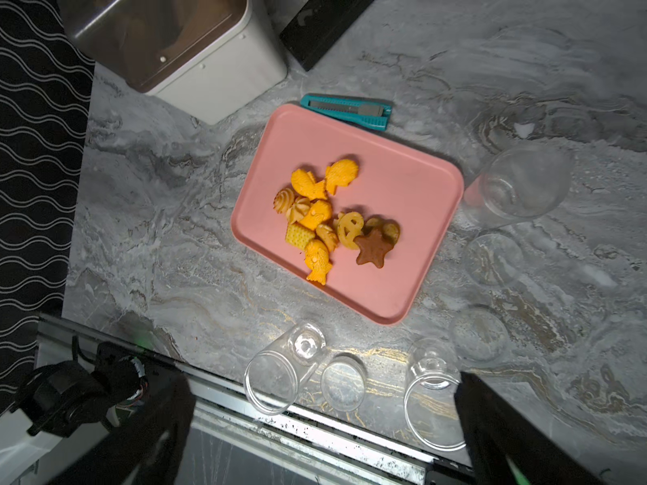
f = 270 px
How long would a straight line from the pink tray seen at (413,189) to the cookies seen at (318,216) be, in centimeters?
13.6 centimeters.

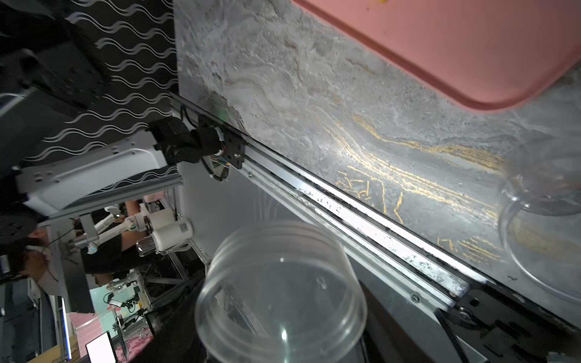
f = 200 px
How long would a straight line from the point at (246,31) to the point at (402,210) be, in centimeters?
37.9 centimeters.

